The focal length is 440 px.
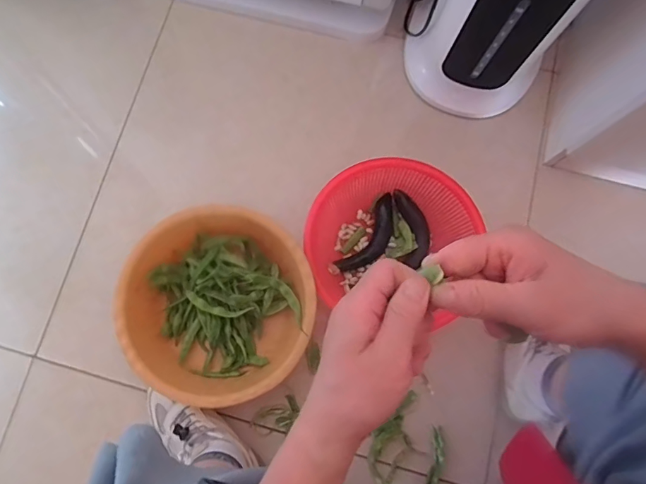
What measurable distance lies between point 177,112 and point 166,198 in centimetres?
17.4

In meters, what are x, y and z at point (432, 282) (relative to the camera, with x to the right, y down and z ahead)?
(0.071, 0.027, 0.295)

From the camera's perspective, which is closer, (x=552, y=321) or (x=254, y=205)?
(x=552, y=321)

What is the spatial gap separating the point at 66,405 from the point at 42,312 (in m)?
0.17

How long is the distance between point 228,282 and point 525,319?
54.5 cm

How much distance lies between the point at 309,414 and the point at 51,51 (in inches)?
36.11

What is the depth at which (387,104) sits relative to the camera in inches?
34.00

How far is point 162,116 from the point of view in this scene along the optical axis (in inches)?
33.12

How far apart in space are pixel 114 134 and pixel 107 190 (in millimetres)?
126

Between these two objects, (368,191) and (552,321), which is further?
(368,191)

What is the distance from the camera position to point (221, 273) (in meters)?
0.73

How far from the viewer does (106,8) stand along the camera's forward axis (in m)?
0.86

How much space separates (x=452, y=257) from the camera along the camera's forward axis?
29.7 cm

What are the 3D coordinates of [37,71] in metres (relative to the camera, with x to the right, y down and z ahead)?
(-0.566, -0.339, 0.824)

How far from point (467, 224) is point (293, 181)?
1.052 ft

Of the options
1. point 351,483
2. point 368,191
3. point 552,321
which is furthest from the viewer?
point 368,191

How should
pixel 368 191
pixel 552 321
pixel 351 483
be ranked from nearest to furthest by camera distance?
pixel 552 321, pixel 351 483, pixel 368 191

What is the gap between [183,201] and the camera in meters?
0.82

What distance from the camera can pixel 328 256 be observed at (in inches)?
30.12

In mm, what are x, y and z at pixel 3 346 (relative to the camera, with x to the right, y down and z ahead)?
(-555, 181, 718)

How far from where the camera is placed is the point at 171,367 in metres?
0.68

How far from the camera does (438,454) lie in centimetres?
72.1

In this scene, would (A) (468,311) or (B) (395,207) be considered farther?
(B) (395,207)
